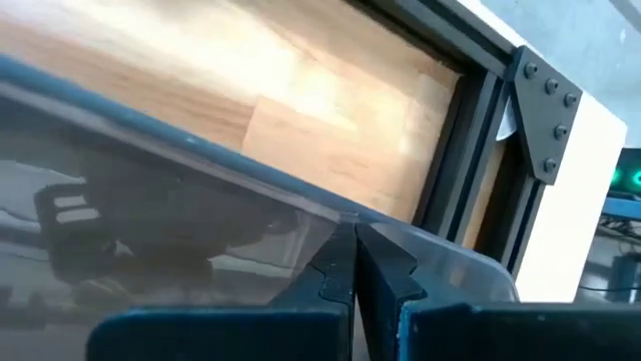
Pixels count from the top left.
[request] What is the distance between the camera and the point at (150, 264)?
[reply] 0.126 meters
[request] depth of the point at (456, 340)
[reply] 0.040 meters
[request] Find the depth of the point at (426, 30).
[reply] 0.154 meters
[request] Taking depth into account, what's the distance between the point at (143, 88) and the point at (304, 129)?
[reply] 0.065 meters
